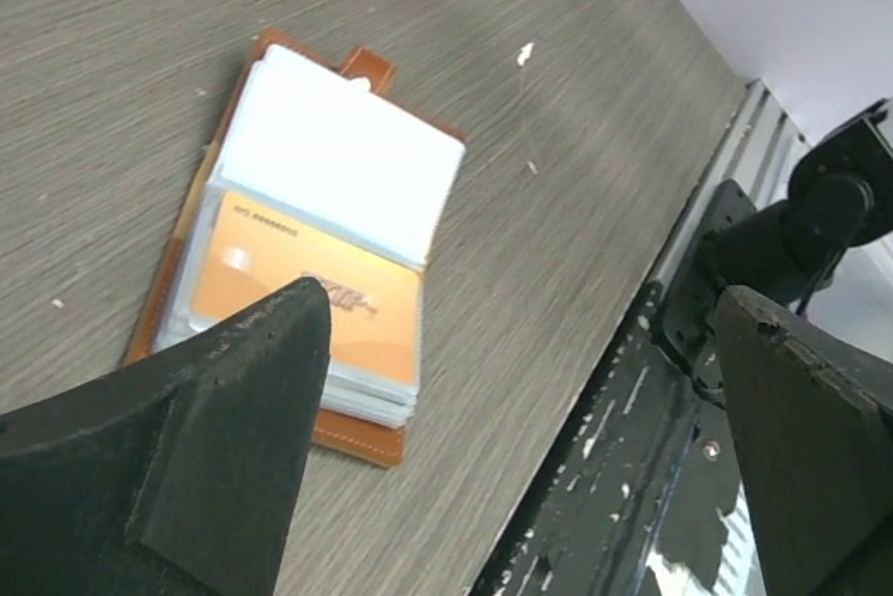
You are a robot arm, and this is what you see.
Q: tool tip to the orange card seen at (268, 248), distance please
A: About 150 mm.
